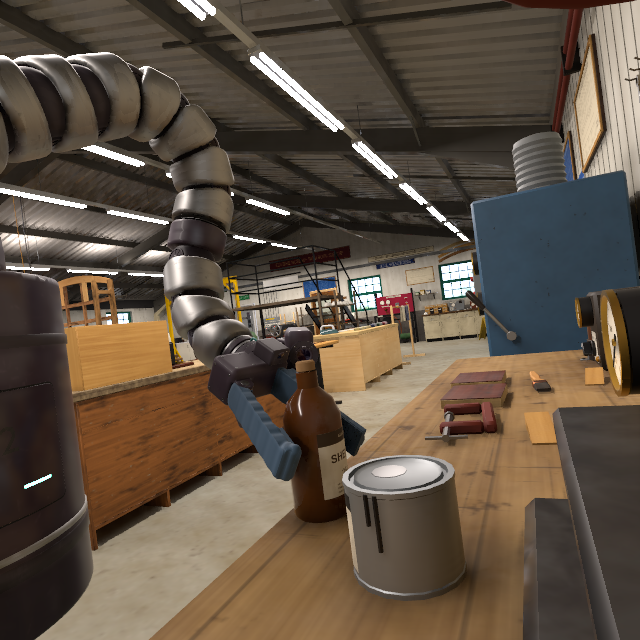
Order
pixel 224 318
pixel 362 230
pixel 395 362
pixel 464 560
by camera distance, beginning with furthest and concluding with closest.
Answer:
pixel 362 230
pixel 395 362
pixel 224 318
pixel 464 560

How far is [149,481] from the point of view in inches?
111.97

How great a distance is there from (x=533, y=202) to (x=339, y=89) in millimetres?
3387

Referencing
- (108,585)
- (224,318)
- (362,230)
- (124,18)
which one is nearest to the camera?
(224,318)

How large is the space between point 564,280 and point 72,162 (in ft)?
29.20

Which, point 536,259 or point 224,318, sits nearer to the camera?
point 224,318

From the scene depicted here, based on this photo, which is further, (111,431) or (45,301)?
(111,431)

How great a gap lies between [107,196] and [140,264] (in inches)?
190.07

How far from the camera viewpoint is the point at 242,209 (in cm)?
1332.7

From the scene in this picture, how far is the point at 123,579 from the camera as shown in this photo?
83.41 inches

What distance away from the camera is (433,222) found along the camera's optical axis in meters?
13.05

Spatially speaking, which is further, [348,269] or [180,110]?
[348,269]

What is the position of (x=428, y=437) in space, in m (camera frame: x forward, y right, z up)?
(0.724, 0.171, -0.185)

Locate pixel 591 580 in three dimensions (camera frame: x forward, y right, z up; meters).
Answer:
(0.139, 0.082, -0.079)

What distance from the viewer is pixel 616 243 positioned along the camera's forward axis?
1.80m

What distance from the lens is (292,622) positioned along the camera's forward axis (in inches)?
13.19

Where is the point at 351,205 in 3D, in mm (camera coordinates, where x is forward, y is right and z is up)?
(10236, 700, 2544)

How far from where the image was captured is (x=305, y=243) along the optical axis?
16.46 meters

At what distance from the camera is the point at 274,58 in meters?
3.16

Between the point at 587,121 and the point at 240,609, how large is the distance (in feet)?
10.80

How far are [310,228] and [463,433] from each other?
15976 millimetres

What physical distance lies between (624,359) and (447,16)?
11.977 ft

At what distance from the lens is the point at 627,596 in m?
0.12
